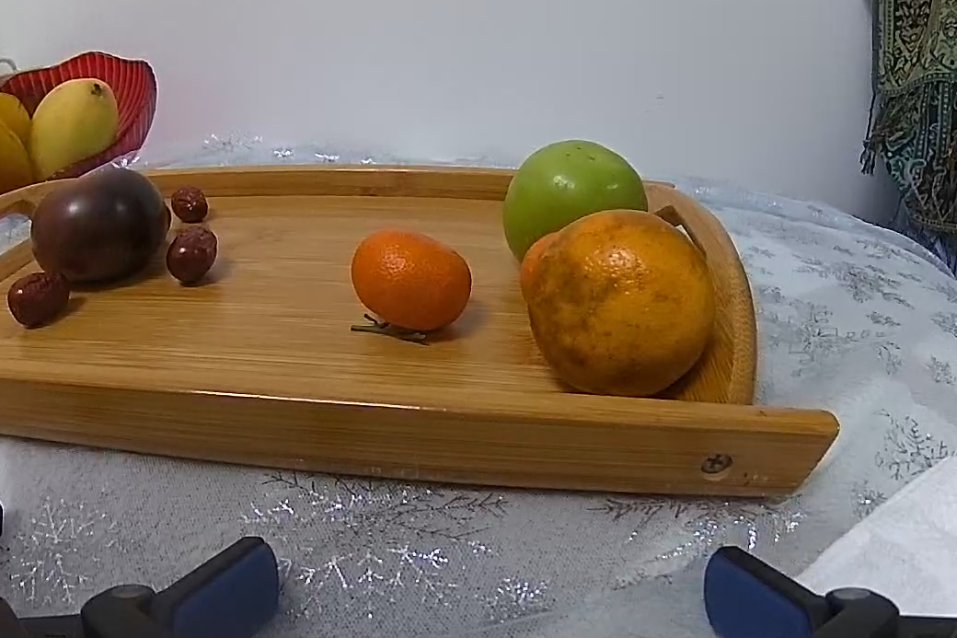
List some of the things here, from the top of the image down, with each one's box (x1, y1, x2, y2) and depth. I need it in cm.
yellow mango: [29, 78, 119, 180], 41.5 cm
green apple: [502, 141, 648, 261], 25.1 cm
dark purple fruit: [30, 168, 170, 284], 24.9 cm
small brown ball: [170, 186, 209, 224], 33.8 cm
orange-brown round fruit: [527, 210, 715, 397], 17.2 cm
small brown ball: [167, 226, 217, 285], 26.0 cm
orange-brown round fruit: [351, 229, 471, 332], 21.5 cm
small brown ball: [7, 273, 70, 328], 22.7 cm

